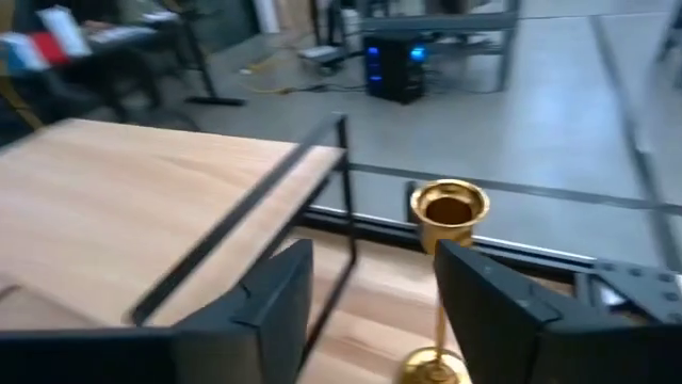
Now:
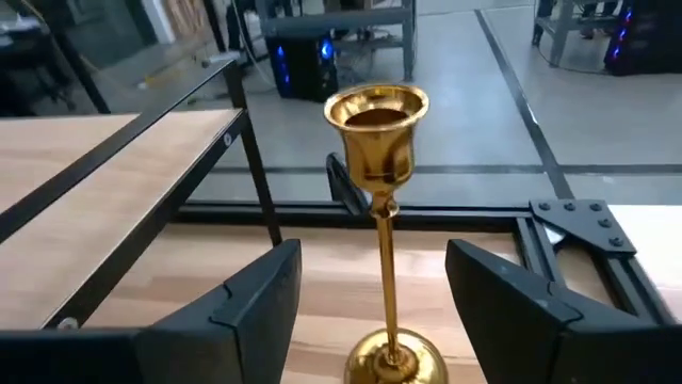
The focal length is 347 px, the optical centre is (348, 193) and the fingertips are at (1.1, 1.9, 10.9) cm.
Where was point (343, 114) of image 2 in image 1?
[424, 204]
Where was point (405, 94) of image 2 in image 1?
[473, 194]
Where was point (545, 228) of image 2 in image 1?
[603, 288]
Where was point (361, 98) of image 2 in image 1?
[438, 191]
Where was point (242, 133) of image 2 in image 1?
[342, 167]
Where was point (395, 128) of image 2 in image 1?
[460, 226]
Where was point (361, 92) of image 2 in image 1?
[438, 185]
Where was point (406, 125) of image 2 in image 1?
[468, 225]
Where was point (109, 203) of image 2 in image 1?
[254, 221]
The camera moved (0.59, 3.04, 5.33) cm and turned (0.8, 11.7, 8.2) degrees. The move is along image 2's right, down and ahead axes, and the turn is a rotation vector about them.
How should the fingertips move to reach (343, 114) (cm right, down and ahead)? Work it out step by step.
Match in image 1: (424, 204)
Lens distortion: small
Corrected for the turn = (424, 204) rotated by (-0.8, -11.7, -8.2) degrees = (353, 203)
Parallax in y = 203 - 114 = 89 px
Pixels from centre = 203 - 193 = 10 px
Depth = (focal length × move down - pixels from centre × move ahead) / parallax = (347 × 3.04 - 10 × 5.33) / 89 = (1054.88 - 53.3) / 89 = 1001.58 / 89 = 11.3 cm
Right of the camera = (x - centre x) × depth / focal length = (343 - 348) × 11.3 / 347 = -0.2 cm
Down from the camera = (y - centre y) × depth / focal length = (114 - 193) × 11.3 / 347 = -2.6 cm
From the fingertips = (right, down, depth) - fingertips = (-0.2, -2.6, 11.3) - (1.1, 1.9, 10.9) = (-1.3, -4.5, 0.4) cm
Between the fingers? no
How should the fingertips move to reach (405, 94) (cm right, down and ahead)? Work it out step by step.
Match in image 1: (473, 194)
Lens distortion: small
Corrected for the turn = (473, 194) rotated by (-0.8, -11.7, -8.2) degrees = (397, 187)
Parallax in y = 187 - 94 = 93 px
Pixels from centre = 187 - 193 = -6 px
Depth = (focal length × move down - pixels from centre × move ahead) / parallax = (347 × 3.04 - (-6) × 5.33) / 93 = (1054.88 - (-31.98)) / 93 = 1086.86 / 93 = 11.7 cm
Right of the camera = (x - centre x) × depth / focal length = (405 - 348) × 11.7 / 347 = 1.9 cm
Down from the camera = (y - centre y) × depth / focal length = (94 - 193) × 11.7 / 347 = -3.3 cm
From the fingertips = (right, down, depth) - fingertips = (1.9, -3.3, 11.7) - (1.1, 1.9, 10.9) = (0.8, -5.2, 0.8) cm
Between the fingers? no
